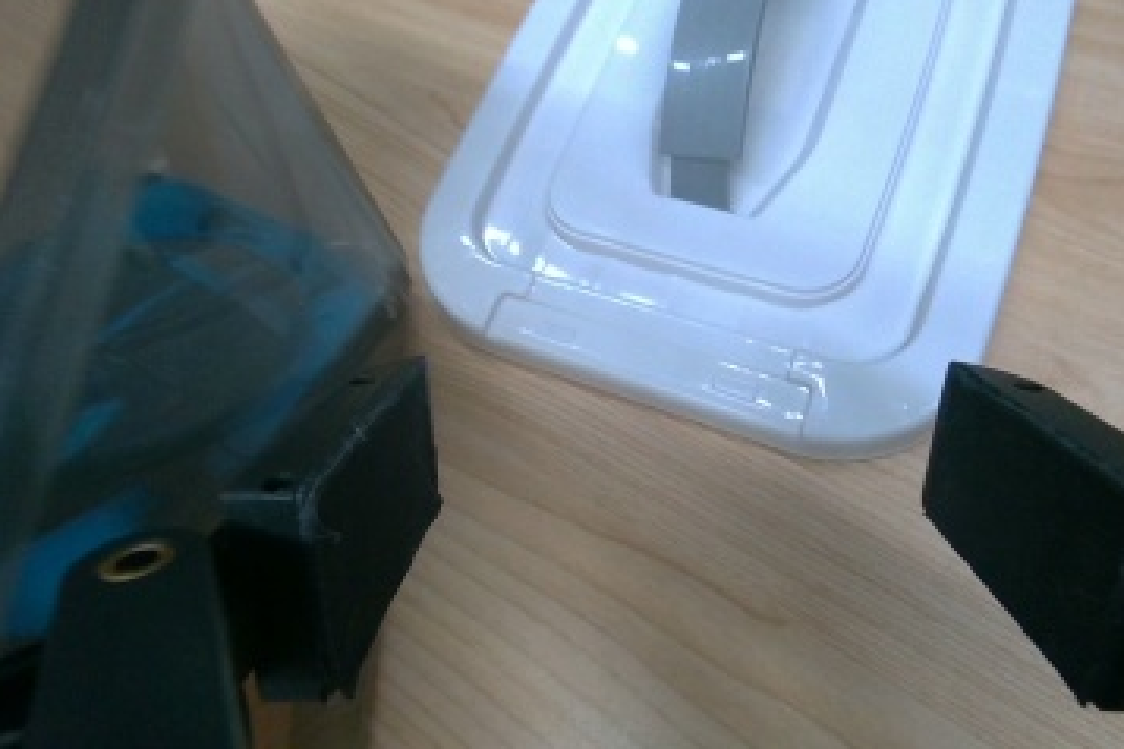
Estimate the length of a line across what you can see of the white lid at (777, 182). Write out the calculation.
Actual span ≈ 16.9 cm
Opposite edges: (482, 104), (1011, 244)
Span in pixels = √((1011 − 482)² + (244 − 104)²) = 547 px
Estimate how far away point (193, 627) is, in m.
0.055
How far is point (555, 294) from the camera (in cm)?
20.2
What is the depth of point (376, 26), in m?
0.267
